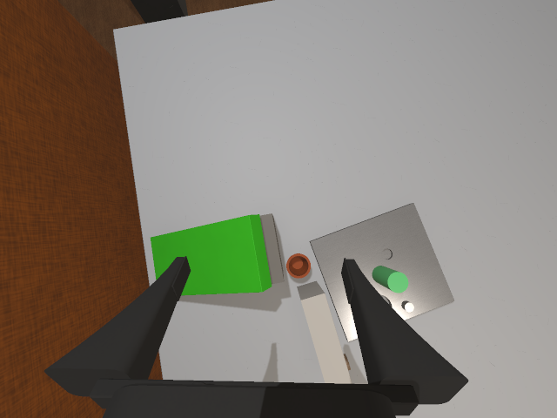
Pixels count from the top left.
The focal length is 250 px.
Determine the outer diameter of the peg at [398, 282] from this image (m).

0.03

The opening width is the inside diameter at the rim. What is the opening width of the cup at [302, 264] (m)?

0.04

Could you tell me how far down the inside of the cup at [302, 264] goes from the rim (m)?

0.03

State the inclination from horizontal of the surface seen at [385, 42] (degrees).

0

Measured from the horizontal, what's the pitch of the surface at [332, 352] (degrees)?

0

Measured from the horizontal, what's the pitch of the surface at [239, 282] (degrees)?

29

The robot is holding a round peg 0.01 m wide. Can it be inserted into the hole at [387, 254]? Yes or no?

yes

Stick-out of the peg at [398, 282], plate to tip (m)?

0.07

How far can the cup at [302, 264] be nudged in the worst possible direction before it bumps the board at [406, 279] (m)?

0.02

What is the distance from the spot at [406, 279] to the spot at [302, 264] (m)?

0.18

